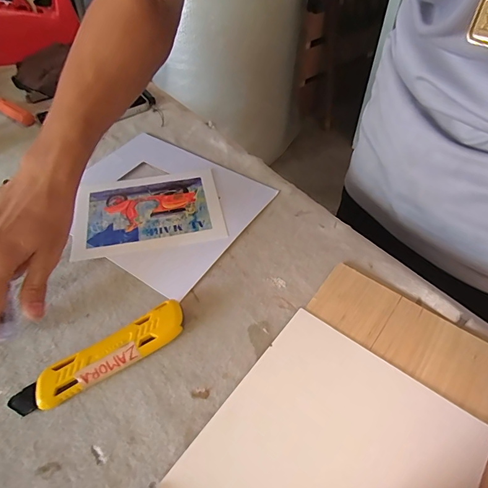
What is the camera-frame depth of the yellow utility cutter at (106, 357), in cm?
30.3
